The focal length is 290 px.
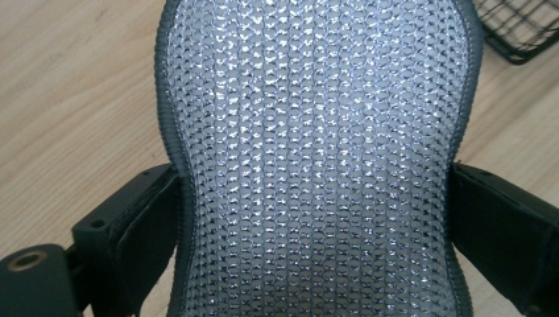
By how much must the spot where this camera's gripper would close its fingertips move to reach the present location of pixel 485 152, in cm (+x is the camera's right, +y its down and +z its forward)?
(9.5, -1.1, 3.1)

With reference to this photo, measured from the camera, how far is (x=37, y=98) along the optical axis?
179 mm

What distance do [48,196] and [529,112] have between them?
268 millimetres

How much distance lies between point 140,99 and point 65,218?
8.0 cm

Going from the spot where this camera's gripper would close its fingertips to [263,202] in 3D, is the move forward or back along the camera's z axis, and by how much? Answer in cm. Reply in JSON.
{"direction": "back", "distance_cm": 3.8}

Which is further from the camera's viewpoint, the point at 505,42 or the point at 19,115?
the point at 19,115

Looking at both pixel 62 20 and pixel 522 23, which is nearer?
pixel 522 23

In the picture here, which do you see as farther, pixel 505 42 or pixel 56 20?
pixel 56 20

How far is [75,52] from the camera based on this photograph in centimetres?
18.2

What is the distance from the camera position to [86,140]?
0.556 ft

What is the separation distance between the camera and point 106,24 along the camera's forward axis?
0.183 m

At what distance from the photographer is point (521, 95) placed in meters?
0.146

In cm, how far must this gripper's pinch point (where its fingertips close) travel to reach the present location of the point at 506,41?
13.3

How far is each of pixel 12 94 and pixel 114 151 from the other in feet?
0.278

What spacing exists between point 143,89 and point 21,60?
91mm

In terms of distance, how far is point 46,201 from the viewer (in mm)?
166

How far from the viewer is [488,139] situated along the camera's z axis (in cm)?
14.5

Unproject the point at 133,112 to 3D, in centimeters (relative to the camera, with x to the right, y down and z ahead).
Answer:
(-8.6, -2.7, 16.9)

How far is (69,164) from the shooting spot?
168mm

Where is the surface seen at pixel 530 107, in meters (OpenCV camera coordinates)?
(0.128, -0.026, 0.145)

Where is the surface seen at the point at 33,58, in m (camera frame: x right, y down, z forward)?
(-0.160, -0.065, 0.185)

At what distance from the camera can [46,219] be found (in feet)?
0.539

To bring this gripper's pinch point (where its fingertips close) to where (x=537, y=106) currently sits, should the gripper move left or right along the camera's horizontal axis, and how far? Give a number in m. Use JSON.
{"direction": "right", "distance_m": 0.122}

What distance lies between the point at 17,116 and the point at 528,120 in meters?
0.293

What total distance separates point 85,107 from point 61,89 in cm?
2.3
